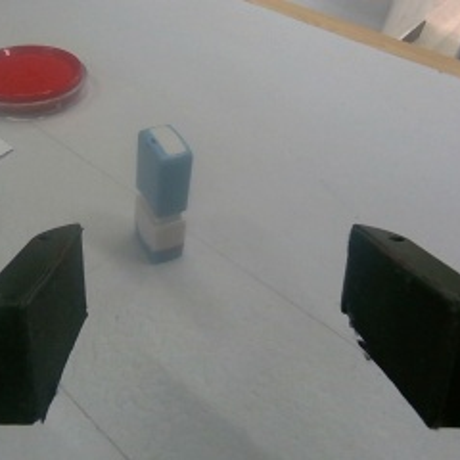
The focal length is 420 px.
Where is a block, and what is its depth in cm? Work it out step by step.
Position in the image: (165, 154)
Edge pixels: (160, 215), (167, 126)
Span in pixels = sqrt((167 - 160)**2 + (215 - 126)**2) = 89 px
Actual span ~ 3.5 cm
Distance from the camera = focal length * actual span / span in pixels = 420 * 3.5 / 89 = 16.5 cm
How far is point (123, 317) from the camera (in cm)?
17.4
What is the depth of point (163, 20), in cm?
39.4
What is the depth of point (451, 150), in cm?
27.7
